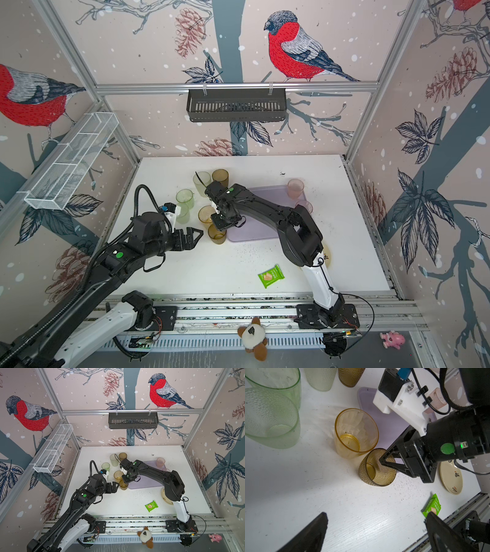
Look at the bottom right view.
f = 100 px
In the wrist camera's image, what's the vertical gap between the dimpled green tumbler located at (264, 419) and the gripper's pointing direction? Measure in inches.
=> 2.5 in up
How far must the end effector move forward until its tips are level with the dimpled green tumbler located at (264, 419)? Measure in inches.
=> 5.1 in
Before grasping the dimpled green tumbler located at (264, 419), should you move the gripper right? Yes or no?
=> No
